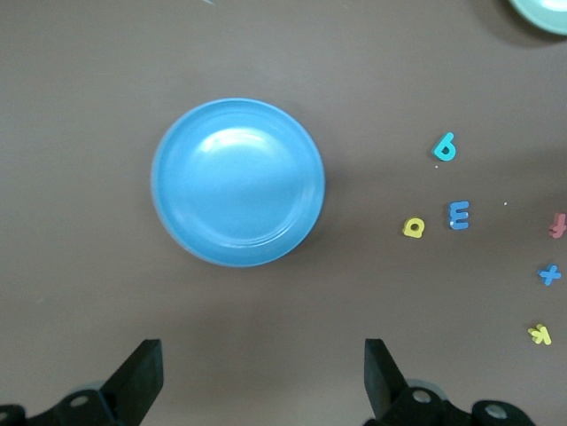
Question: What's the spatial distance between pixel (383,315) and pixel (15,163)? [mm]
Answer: ~504mm.

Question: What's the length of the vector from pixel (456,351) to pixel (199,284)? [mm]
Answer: ~379mm.

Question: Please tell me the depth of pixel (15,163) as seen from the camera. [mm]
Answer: ~406mm.

